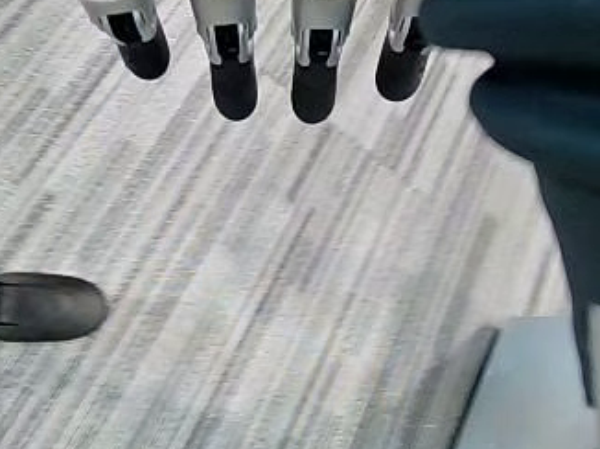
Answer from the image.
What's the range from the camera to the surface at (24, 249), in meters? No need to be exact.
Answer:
0.55 meters
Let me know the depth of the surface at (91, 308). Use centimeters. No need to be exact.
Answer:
56 centimeters
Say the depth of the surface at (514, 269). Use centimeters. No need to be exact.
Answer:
79 centimeters
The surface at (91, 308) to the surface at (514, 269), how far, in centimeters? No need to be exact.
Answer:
55 centimeters
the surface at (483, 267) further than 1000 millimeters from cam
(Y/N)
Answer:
N
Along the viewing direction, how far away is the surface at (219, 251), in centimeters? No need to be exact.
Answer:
62 centimeters
